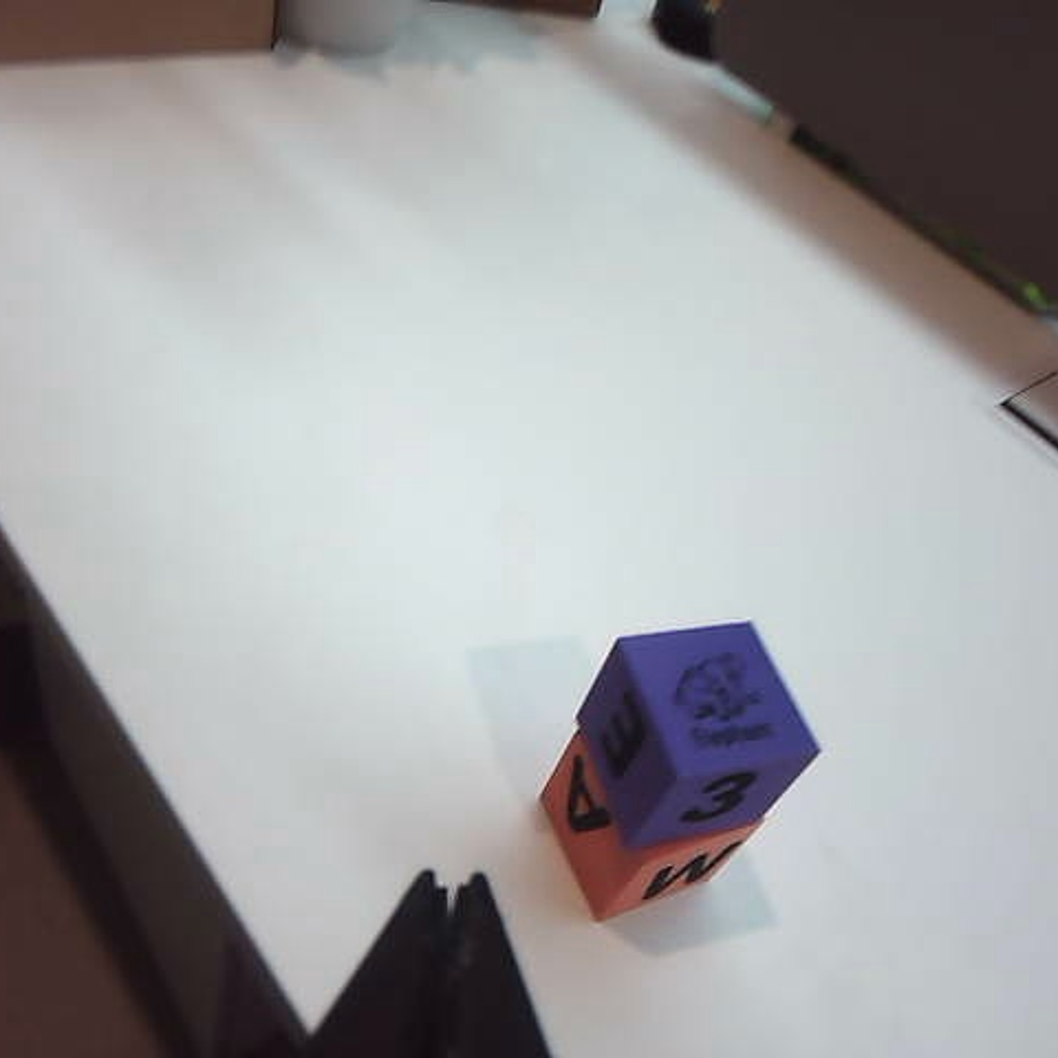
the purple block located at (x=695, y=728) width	7 cm
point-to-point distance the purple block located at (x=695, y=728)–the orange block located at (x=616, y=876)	7 cm
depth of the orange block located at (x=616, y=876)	33 cm
